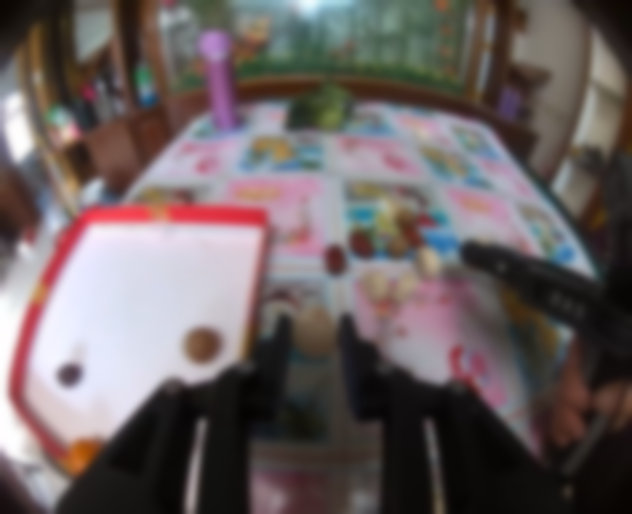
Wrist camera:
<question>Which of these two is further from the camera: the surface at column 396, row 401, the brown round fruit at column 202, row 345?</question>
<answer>The brown round fruit at column 202, row 345.</answer>
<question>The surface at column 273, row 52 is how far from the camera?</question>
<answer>92 centimetres.</answer>
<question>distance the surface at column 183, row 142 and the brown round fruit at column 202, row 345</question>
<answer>41 centimetres.</answer>
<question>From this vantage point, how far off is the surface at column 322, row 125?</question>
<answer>39 centimetres.</answer>
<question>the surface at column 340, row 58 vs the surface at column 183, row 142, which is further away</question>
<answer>The surface at column 340, row 58.</answer>
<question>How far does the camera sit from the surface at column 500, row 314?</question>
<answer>17 centimetres.</answer>
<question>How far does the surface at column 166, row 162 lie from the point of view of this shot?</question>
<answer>33 centimetres.</answer>
